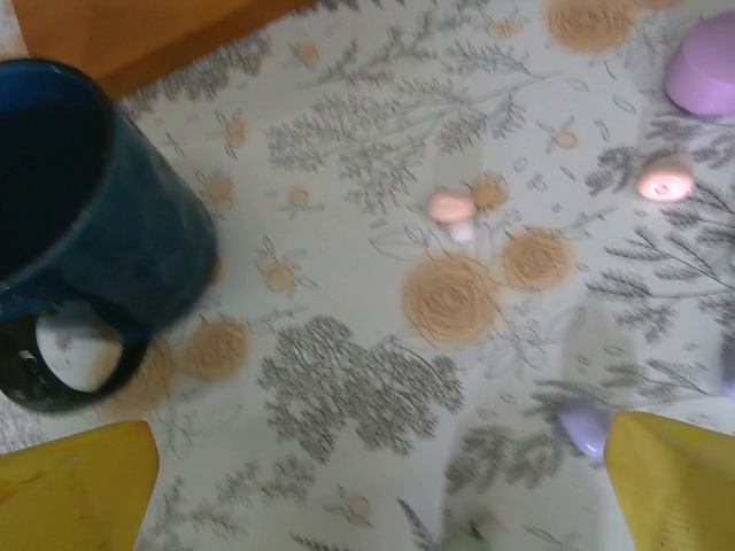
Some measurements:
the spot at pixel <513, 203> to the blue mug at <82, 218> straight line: 17.0 cm
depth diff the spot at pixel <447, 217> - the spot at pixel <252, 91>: -5.1 cm
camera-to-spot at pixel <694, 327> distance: 18.0 cm
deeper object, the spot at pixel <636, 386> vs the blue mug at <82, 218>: the spot at pixel <636, 386>
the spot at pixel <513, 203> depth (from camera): 20.7 cm
